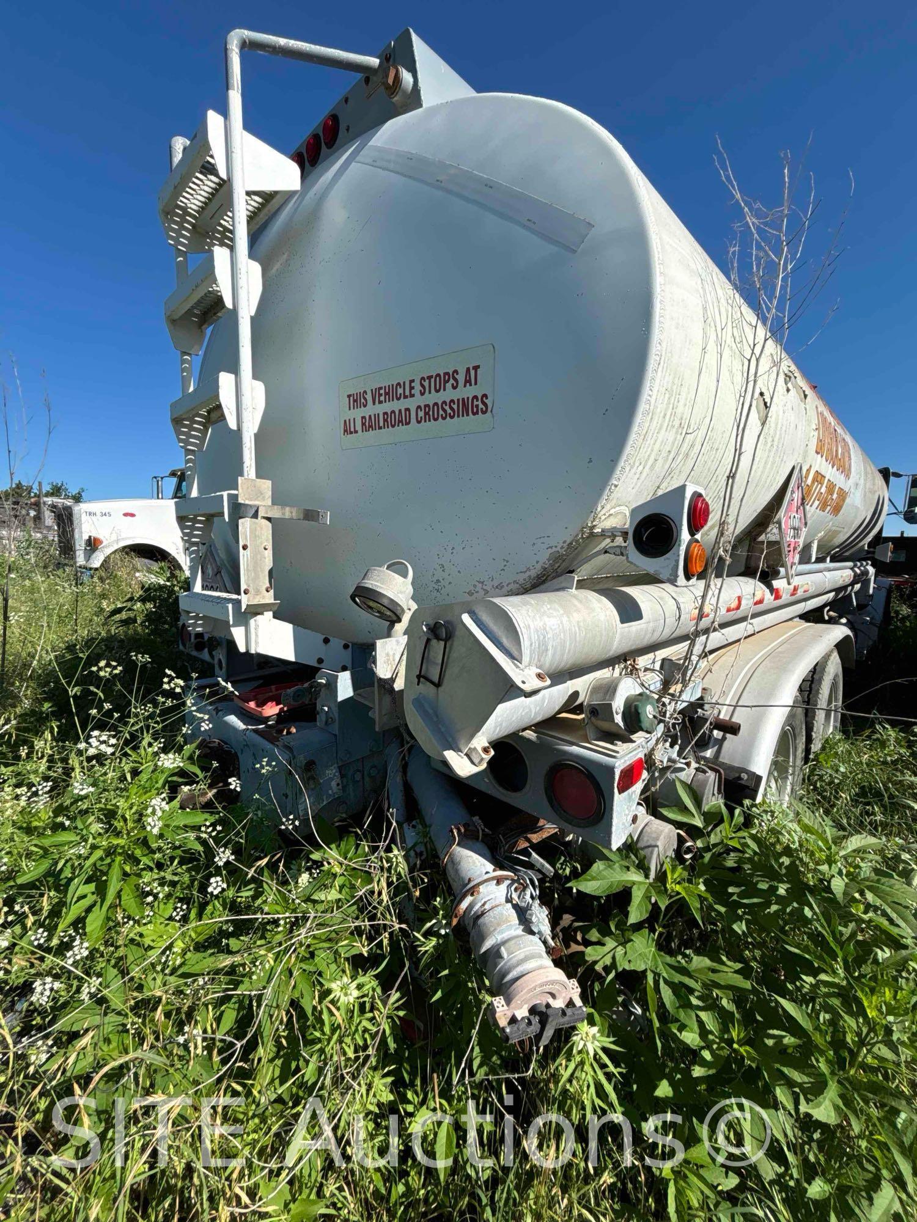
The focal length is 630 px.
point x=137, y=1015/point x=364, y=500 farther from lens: point x=364, y=500
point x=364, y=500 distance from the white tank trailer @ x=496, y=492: 0.5m
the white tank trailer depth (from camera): 1.7m
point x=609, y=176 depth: 1.5m
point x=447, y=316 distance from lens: 1.7m
